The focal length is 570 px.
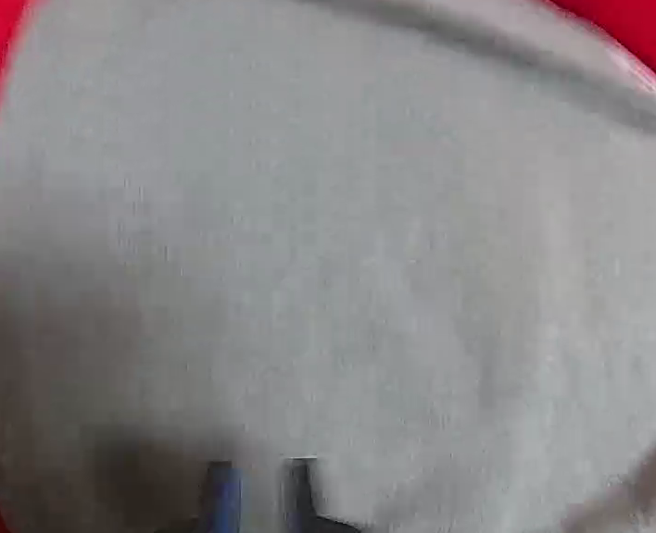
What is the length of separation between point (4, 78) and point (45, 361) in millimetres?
104

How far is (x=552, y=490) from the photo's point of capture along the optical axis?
0.587ft

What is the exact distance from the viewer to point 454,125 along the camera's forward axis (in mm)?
238

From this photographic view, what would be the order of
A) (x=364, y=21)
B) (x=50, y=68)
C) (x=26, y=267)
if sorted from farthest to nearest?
(x=364, y=21)
(x=50, y=68)
(x=26, y=267)

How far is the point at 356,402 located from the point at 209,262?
0.06 metres

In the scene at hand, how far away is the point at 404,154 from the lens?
21.5 cm

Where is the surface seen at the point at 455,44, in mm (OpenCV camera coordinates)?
(71, -121, 289)

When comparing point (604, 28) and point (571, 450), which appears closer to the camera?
point (571, 450)

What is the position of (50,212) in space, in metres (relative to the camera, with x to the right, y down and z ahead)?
(-0.081, -0.018, 0.155)

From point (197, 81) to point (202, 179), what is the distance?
44 millimetres

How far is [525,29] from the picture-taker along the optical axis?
1.235ft

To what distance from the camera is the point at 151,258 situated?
0.16 metres

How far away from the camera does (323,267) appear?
17.7cm

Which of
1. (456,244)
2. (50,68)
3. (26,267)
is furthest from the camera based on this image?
(456,244)

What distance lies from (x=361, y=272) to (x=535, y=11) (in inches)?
14.78

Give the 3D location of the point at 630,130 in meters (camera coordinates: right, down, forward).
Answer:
(0.198, -0.092, 0.329)

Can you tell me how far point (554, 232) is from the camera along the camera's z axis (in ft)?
0.76

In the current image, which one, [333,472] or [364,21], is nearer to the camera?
[333,472]

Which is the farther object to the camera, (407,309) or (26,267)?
(407,309)

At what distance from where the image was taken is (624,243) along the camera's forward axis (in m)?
0.25

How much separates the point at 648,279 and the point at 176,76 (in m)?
0.23

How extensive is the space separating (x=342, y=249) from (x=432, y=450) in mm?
69

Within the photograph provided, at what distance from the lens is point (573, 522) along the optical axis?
0.18 meters
